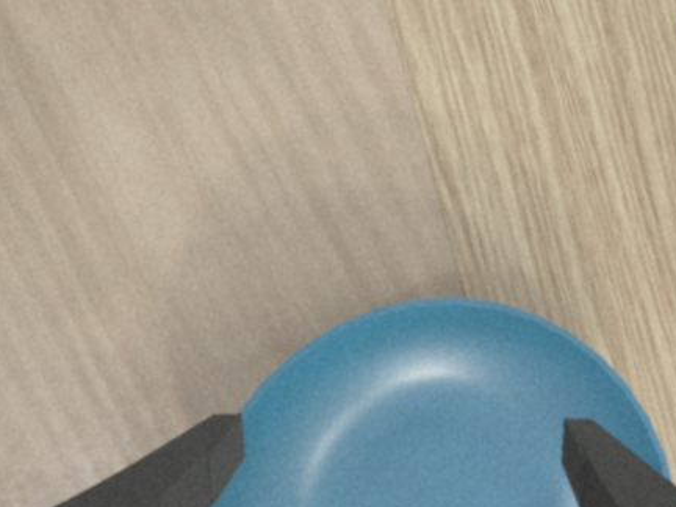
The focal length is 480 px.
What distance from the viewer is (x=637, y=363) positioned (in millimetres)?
214

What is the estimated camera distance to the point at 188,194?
239mm

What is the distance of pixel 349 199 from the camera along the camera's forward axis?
234 millimetres

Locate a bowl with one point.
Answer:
(420, 457)

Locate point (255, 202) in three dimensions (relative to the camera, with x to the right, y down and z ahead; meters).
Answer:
(-0.035, -0.023, 0.236)

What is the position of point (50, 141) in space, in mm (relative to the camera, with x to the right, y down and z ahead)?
(-122, -49, 245)

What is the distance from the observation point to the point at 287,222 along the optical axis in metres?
0.23

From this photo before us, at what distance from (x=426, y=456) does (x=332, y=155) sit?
146mm

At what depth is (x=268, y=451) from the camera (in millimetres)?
202

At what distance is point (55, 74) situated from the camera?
0.25 meters

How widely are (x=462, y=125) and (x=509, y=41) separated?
5.1cm

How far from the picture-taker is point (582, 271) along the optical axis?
0.22 metres

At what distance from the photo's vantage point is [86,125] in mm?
244
